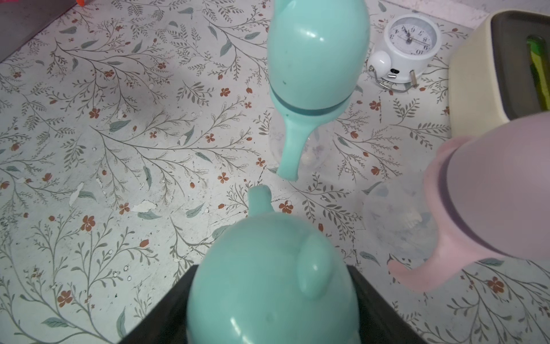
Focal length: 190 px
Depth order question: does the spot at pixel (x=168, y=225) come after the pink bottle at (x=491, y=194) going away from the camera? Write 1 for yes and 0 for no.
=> 1
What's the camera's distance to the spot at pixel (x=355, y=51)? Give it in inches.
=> 4.4 in
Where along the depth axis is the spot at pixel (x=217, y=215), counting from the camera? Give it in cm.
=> 24.9 cm
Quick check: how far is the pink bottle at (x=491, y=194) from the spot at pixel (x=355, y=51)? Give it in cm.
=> 10.1 cm
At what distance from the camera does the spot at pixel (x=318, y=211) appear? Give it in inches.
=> 9.7 in
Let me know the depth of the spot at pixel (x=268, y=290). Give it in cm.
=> 6.1 cm
